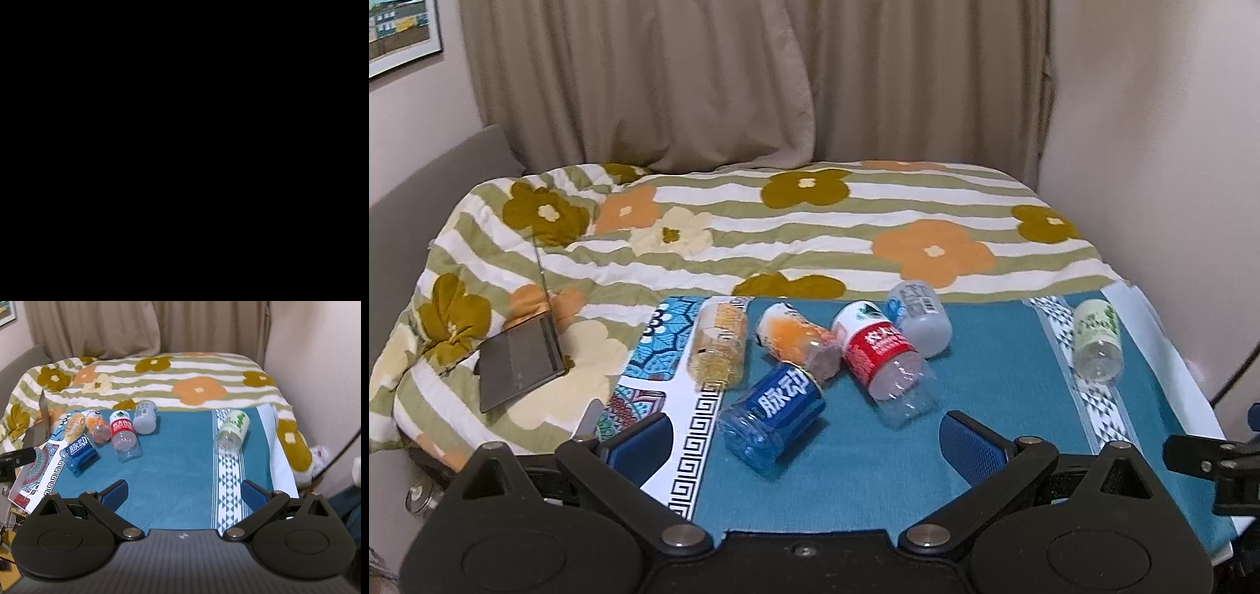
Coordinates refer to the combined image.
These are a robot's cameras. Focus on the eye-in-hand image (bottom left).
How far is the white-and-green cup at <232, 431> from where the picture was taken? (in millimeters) 363 millimeters or so.
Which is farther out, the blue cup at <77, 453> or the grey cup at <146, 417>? The grey cup, it's more distant.
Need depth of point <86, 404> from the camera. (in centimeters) Close to 90.5 centimeters.
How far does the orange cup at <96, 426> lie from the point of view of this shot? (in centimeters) 41.2 centimeters.
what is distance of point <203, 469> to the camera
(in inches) Somewhere near 15.0 inches.
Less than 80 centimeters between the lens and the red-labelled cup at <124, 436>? yes
